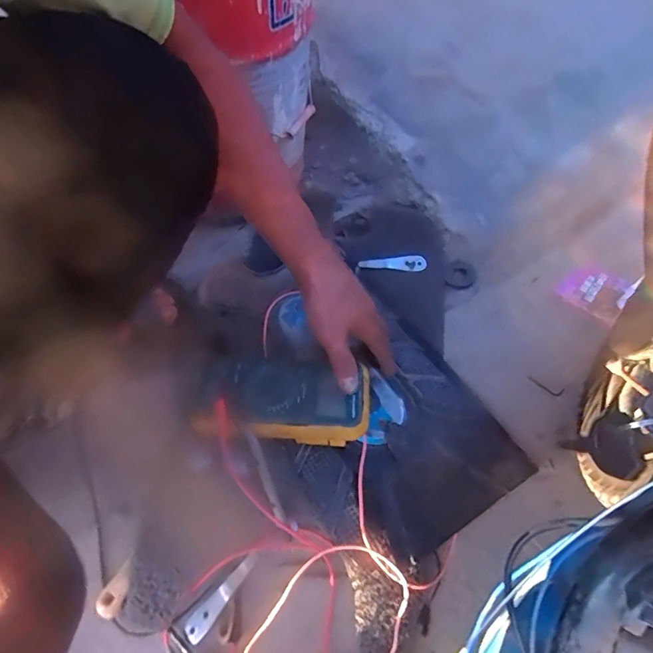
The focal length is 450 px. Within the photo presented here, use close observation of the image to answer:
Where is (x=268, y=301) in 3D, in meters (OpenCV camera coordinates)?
(-0.080, -0.035, 0.623)

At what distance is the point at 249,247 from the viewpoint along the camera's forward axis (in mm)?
708

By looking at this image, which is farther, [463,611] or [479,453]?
[479,453]

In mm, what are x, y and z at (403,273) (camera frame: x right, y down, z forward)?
(119, -82, 692)

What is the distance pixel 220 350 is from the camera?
0.564 meters

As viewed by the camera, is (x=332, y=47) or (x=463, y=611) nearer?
(x=463, y=611)

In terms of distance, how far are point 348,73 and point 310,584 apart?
82.9 cm

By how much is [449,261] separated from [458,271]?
0.126ft

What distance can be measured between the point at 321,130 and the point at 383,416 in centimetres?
55.9

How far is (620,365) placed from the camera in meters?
0.413

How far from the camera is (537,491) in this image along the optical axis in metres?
0.520

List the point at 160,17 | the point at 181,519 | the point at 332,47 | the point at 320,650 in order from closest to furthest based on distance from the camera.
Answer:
1. the point at 160,17
2. the point at 320,650
3. the point at 181,519
4. the point at 332,47

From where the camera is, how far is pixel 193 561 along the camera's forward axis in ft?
1.488

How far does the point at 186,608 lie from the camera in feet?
1.460

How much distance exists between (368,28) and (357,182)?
64.4 cm

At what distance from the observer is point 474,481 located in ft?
1.612

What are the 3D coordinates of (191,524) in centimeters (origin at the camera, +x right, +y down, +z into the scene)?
(-14.5, 21.1, 47.7)

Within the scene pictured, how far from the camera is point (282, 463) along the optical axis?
0.492 metres

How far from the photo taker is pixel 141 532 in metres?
0.467

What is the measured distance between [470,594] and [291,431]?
9.82 inches

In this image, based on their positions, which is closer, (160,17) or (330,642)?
(160,17)

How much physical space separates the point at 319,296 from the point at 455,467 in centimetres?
24.5

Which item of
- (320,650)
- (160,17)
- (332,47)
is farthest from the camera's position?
(332,47)
